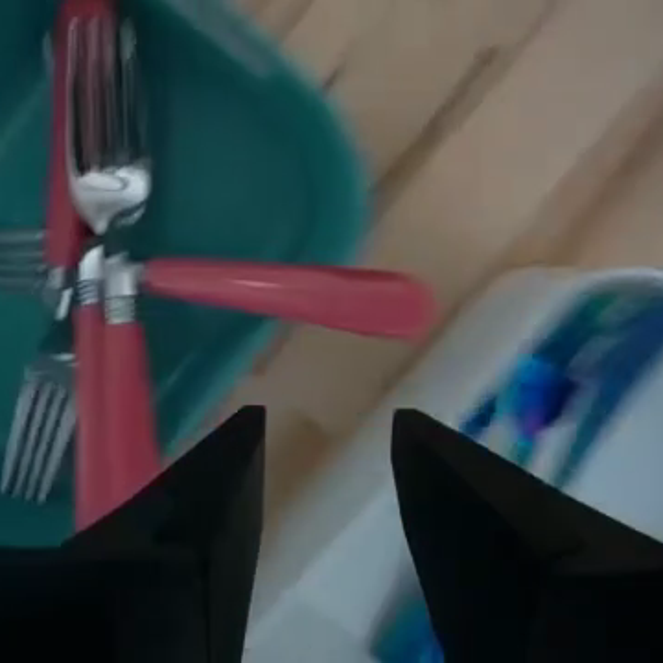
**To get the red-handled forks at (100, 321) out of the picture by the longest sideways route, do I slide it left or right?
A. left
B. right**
B

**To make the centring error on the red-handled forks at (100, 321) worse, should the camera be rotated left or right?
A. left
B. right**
B

